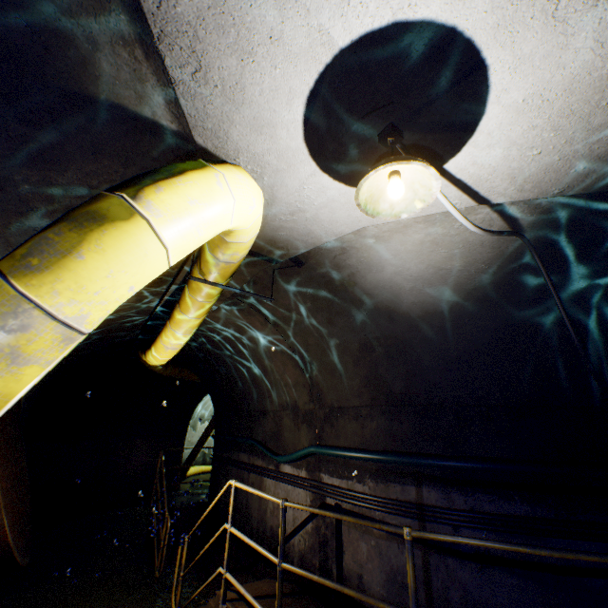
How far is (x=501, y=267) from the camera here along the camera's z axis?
3.13 metres

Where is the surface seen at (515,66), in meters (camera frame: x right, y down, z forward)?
(1.12, -1.26, 1.61)

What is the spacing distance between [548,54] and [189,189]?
1.95 m

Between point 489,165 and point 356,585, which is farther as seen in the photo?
point 356,585

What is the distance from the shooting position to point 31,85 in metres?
1.64

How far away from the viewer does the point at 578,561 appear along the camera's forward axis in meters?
2.92

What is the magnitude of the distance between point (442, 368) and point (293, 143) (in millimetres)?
2980

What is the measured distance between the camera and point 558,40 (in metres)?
1.50

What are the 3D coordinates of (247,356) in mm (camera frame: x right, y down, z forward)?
(-1195, 1114, 6426)

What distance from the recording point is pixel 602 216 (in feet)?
8.86

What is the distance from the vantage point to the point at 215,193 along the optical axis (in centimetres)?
159

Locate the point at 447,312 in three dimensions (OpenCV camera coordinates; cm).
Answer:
(165, 9, 349)

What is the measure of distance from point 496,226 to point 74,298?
327 centimetres

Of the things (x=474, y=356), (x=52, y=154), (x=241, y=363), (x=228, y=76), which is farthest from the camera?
(x=241, y=363)

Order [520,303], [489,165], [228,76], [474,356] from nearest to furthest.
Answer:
[228,76], [489,165], [520,303], [474,356]

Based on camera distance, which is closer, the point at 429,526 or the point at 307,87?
the point at 307,87

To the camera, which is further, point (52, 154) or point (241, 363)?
point (241, 363)

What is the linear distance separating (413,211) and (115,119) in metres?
2.00

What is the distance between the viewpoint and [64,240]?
1168mm

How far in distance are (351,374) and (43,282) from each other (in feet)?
12.4

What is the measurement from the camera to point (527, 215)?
276 centimetres

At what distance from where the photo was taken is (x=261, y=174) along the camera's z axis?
7.75 ft

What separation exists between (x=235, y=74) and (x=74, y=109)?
100 cm
